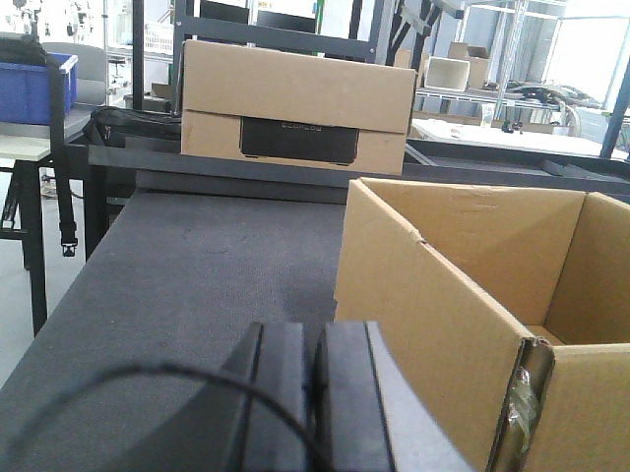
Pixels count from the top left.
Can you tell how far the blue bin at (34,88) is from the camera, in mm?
about 1484 millimeters
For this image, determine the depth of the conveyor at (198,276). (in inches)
about 28.4 inches
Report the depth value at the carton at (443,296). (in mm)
about 342 millimeters
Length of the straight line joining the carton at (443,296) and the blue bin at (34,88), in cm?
about 152.5 centimeters
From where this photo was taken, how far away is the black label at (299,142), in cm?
about 111.9 centimeters
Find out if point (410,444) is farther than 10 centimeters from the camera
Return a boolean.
false
